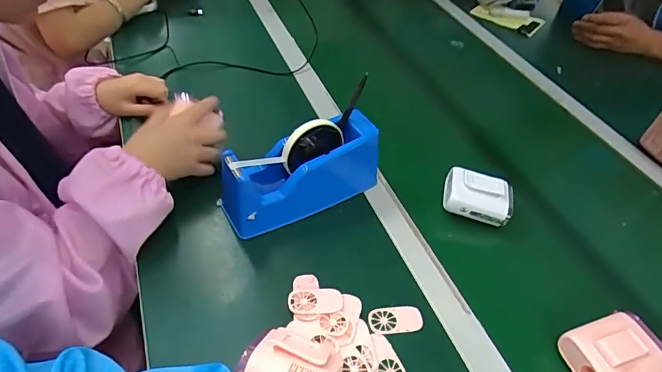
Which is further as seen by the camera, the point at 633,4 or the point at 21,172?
the point at 633,4

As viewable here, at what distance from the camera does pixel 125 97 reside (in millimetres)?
671

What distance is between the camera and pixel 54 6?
763 mm

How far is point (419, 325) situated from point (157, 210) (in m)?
0.318

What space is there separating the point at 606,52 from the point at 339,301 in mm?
920

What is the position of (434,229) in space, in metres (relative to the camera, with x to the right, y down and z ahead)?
(0.155, 0.066, 0.642)

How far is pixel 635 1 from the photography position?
101.7 cm

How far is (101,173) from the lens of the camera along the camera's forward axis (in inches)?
18.54

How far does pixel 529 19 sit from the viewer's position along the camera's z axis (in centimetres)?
104.9

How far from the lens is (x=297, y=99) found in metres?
0.880

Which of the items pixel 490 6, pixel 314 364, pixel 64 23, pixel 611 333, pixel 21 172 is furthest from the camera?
pixel 490 6

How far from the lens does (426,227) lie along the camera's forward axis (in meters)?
0.655

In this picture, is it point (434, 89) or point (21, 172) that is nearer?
point (21, 172)

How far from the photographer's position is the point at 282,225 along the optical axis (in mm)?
542

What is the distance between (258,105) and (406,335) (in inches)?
23.10

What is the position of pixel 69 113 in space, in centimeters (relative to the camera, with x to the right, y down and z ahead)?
(-40.6, -11.3, 66.7)

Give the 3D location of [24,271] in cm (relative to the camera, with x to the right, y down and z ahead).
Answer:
(-29.1, 8.1, 40.7)

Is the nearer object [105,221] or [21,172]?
[105,221]

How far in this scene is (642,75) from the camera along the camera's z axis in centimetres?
93.5

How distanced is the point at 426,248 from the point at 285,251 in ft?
0.575

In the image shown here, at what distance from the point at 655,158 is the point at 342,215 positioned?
539mm

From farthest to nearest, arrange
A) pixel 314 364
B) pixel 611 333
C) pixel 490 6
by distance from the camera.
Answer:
pixel 490 6 > pixel 611 333 > pixel 314 364

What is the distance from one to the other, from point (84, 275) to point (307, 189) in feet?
0.864
